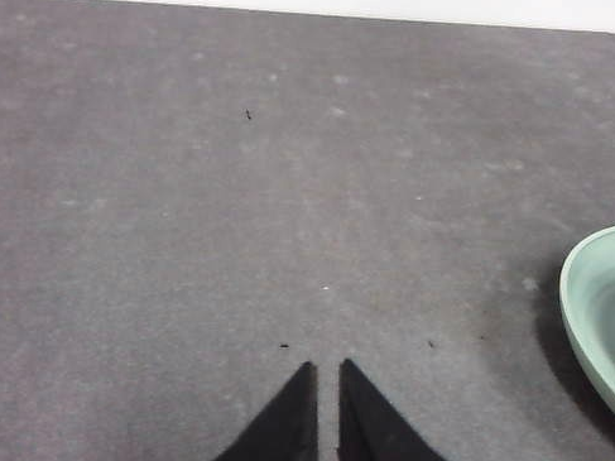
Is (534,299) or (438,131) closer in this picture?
(534,299)

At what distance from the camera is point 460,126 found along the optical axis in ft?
1.609

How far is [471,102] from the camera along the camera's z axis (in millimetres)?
535

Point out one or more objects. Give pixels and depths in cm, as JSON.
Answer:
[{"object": "plate", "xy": [604, 317], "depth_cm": 30.7}]

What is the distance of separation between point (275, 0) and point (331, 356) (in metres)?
0.543

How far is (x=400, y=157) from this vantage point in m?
0.434

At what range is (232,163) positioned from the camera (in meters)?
0.402

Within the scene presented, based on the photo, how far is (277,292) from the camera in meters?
0.300

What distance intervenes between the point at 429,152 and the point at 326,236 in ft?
0.487

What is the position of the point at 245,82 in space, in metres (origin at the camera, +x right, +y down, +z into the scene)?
(-0.055, -0.132, 0.519)

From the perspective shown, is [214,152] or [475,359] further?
[214,152]

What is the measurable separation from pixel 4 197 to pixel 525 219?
32.6cm

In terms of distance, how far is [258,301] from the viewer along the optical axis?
293 mm

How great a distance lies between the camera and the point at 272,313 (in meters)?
0.287

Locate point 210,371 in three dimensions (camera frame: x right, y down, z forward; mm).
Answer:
(-43, 63, 254)

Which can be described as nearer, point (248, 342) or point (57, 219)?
point (248, 342)

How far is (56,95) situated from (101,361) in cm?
28.3

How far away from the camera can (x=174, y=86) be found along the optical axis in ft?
1.626
